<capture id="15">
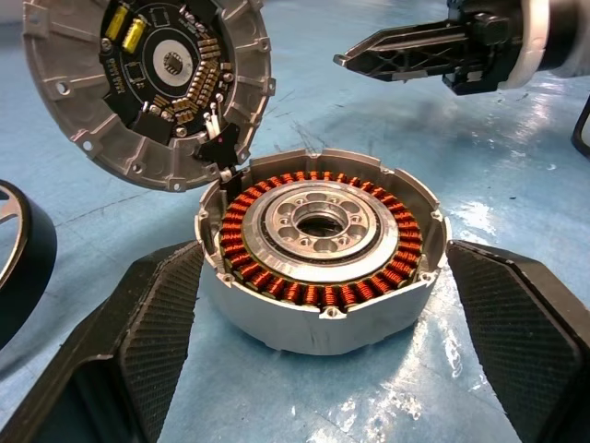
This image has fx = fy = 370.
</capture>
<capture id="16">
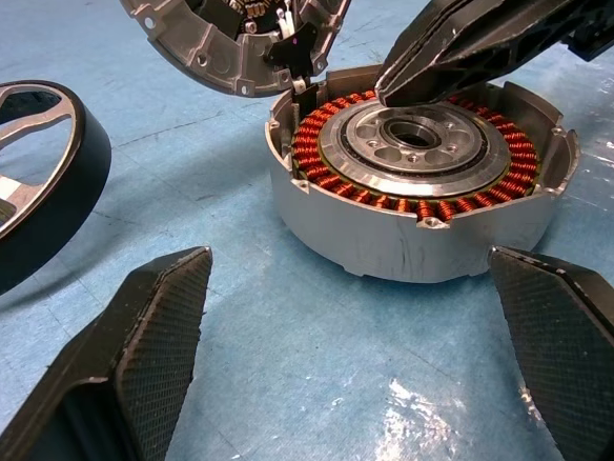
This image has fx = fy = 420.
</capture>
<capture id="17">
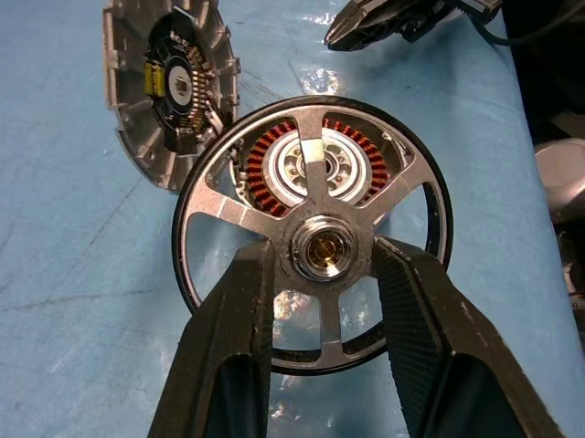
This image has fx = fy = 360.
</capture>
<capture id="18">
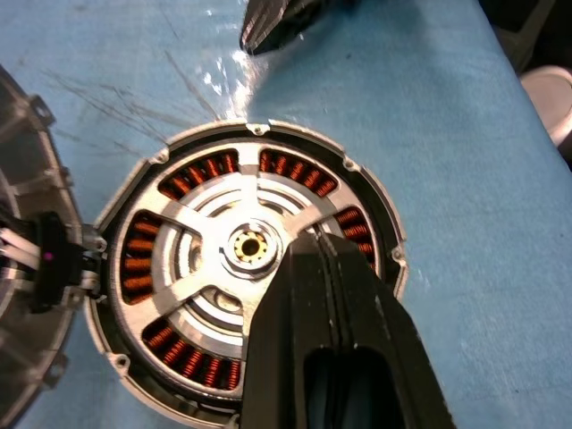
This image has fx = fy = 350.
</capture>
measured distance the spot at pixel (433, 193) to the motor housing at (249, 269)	89 mm
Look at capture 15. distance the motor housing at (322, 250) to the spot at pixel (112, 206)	119 mm
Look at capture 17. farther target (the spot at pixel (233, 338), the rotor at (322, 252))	the rotor at (322, 252)
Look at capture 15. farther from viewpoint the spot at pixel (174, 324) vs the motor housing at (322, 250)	the motor housing at (322, 250)
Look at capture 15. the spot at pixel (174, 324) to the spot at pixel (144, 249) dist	93 mm
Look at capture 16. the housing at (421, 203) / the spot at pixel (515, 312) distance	36 mm
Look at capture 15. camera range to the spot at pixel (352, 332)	112 mm
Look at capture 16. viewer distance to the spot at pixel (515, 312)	92 mm
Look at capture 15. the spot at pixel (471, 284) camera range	87 mm
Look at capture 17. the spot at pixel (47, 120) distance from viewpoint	237 mm
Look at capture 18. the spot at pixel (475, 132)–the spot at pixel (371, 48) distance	69 mm
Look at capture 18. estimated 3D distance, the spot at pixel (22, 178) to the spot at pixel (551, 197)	191 mm
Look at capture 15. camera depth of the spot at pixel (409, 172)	221 mm
